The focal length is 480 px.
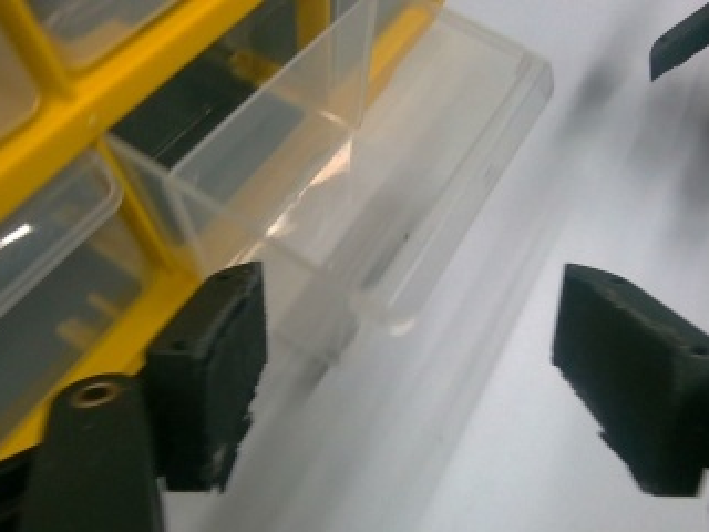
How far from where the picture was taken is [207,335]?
0.072 metres

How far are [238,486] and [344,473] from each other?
42mm

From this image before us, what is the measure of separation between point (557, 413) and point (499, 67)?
0.150 meters

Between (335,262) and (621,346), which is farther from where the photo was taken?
(335,262)

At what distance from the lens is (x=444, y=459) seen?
0.200 m

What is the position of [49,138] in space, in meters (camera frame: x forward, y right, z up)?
(0.121, -0.076, 0.032)

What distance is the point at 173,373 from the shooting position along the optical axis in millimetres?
68

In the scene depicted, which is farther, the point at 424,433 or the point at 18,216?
the point at 424,433

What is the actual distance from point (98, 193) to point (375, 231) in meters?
0.144

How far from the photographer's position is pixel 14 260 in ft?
0.413

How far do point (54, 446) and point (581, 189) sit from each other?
28.6cm

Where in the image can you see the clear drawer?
[388, 189]

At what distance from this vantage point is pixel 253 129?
0.167 meters

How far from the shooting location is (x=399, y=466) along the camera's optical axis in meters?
0.198

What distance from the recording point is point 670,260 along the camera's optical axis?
0.257 m

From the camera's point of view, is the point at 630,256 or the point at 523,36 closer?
the point at 630,256

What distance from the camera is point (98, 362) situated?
18.6cm

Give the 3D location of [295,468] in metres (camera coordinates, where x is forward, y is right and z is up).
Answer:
(0.196, -0.024, -0.083)
